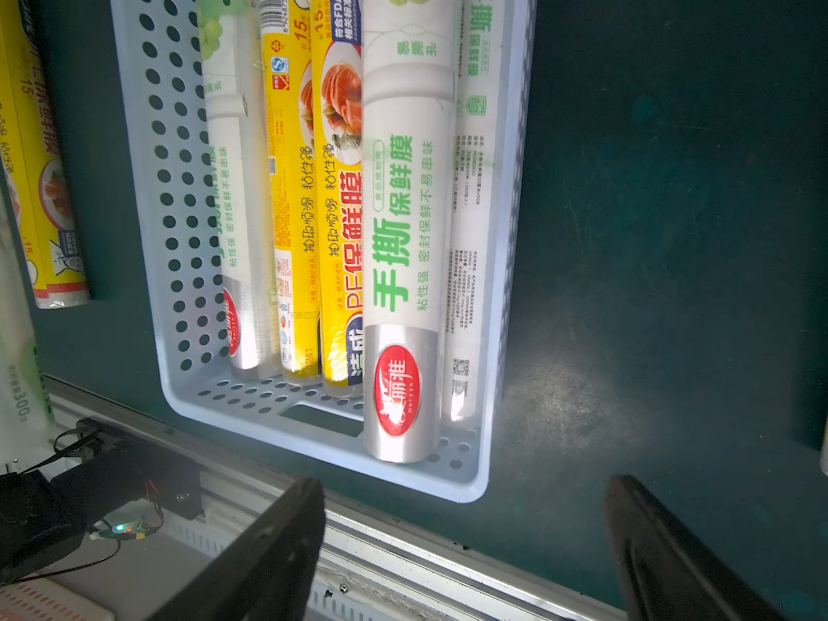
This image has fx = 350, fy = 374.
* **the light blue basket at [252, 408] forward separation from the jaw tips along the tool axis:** 13.4 cm
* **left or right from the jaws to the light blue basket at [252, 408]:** left
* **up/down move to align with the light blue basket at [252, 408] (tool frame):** down 9.1 cm
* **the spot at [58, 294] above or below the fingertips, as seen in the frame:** above
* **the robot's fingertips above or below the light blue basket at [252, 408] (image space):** below
